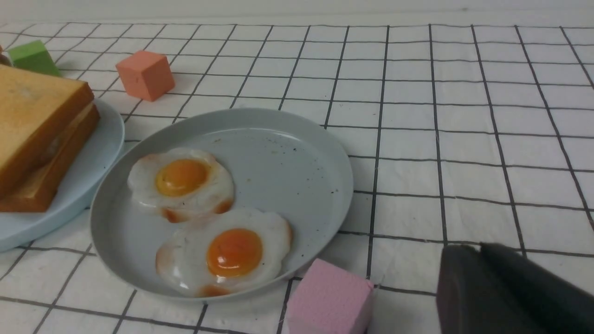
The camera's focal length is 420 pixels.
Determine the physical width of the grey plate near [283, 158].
~0.188 m
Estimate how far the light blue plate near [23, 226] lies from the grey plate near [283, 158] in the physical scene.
~0.202 m
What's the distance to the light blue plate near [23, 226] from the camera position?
~0.315 m
